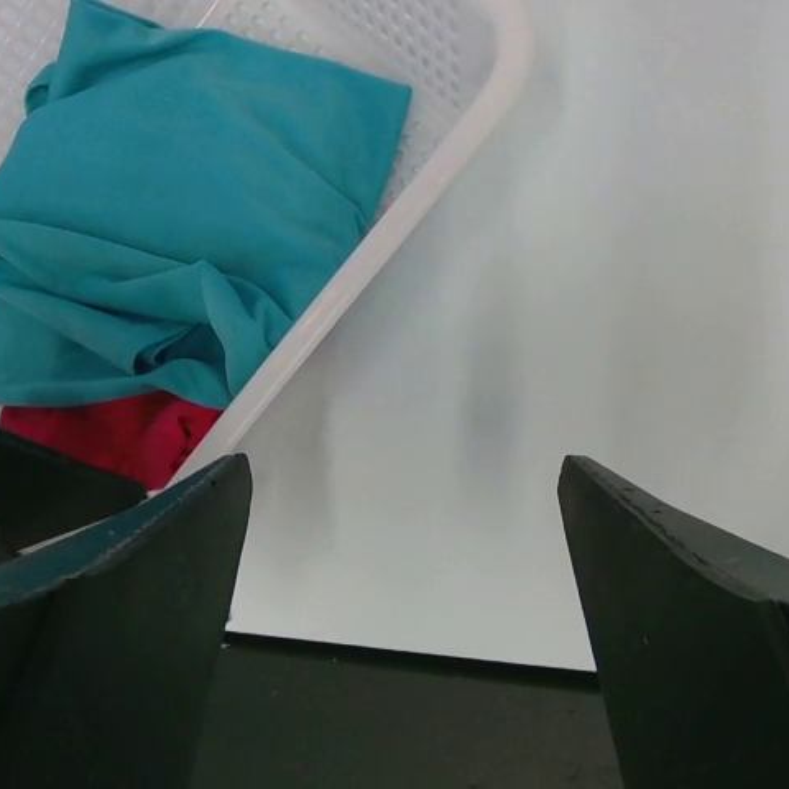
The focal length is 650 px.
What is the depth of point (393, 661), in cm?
37.2
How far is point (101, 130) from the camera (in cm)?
33.3
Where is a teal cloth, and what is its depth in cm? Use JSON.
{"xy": [191, 179], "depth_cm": 32.6}
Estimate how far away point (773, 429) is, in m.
0.321
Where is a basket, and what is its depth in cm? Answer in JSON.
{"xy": [461, 50], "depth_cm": 34.8}
